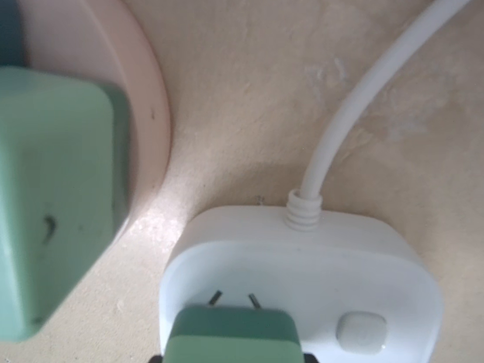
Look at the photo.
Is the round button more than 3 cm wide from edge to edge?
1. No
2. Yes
1
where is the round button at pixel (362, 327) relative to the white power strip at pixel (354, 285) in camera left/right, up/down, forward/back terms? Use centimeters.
0.5 cm to the right, 1.4 cm down and 0.4 cm forward
